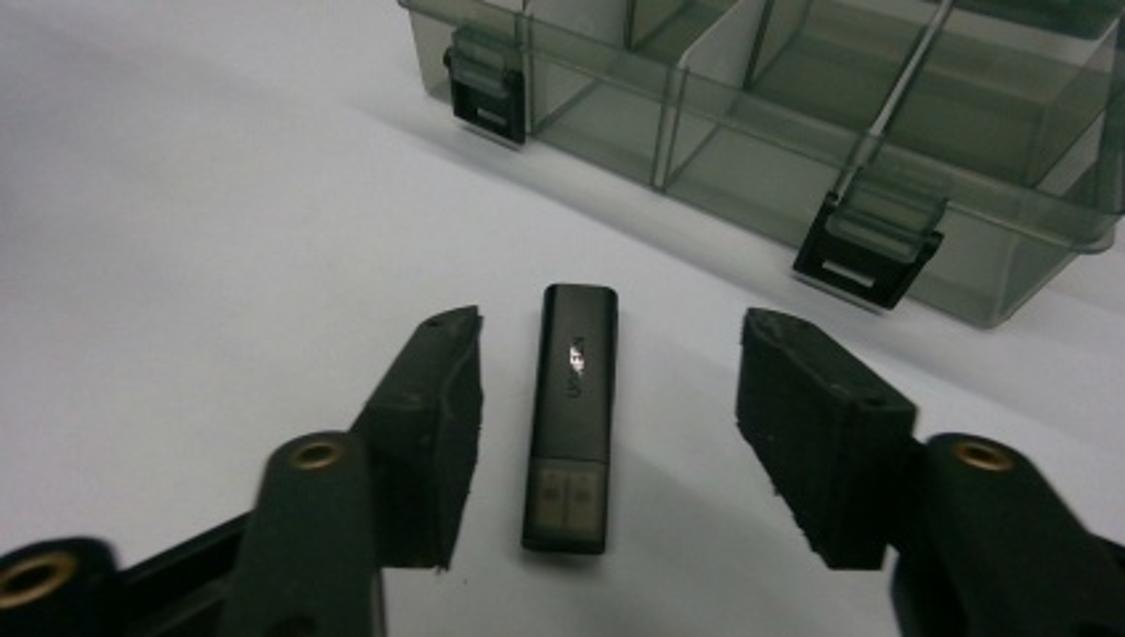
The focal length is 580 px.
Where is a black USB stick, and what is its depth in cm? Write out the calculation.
Position in the image: (571, 410)
Opposite edges: (534, 417), (611, 421)
Apparent size = √((611 − 534)² + (421 − 417)²) = 77 px
True size ≈ 1.6 cm
Distance from the camera = focal length × true size / apparent size = 580 × 1.6 / 77 = 12.1 cm
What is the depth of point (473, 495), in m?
0.12
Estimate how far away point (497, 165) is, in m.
0.18
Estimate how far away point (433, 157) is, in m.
0.19
